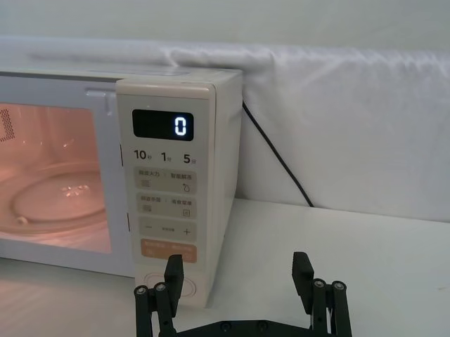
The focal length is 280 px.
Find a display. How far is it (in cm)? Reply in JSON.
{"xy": [150, 123], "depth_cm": 23.2}
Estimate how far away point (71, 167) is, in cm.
53.6
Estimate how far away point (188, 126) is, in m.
0.229
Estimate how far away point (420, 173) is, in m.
0.493
